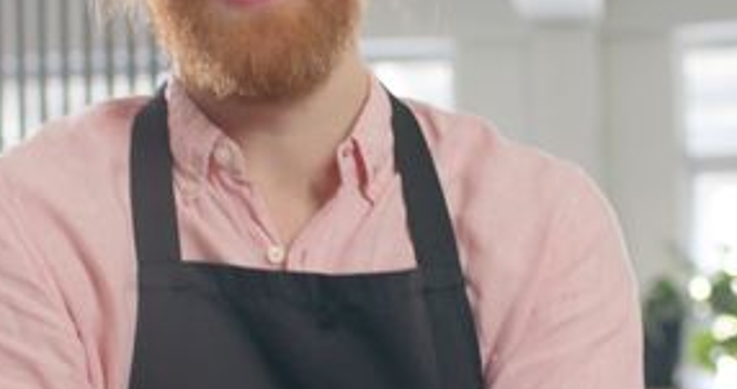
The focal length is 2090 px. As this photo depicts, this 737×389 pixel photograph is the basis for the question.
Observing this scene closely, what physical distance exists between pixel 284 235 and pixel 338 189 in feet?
0.17

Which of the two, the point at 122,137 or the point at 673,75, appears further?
the point at 673,75

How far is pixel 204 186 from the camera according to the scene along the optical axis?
1.47 m

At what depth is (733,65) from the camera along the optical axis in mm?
10137

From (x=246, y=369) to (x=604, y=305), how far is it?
0.26 metres

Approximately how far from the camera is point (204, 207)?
57.7 inches

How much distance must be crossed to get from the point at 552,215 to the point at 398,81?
8974mm

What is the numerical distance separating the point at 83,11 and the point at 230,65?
8.21 metres

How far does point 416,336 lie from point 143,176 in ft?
0.73

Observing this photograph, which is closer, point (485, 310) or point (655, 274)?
point (485, 310)

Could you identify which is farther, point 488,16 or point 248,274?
point 488,16

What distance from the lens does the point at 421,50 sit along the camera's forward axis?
10.1m

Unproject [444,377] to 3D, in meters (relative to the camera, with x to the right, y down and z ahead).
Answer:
(0.05, 0.13, 1.43)

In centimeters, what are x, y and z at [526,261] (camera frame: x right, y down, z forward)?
(11, 5, 146)

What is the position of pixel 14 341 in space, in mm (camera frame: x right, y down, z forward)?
(-232, 96, 1369)

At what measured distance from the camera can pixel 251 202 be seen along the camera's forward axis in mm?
1466

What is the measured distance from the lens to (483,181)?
1.48m

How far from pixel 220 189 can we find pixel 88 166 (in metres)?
0.09

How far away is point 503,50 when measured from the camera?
990cm

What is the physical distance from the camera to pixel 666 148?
9.85m

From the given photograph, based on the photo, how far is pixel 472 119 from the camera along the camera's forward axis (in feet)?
5.06
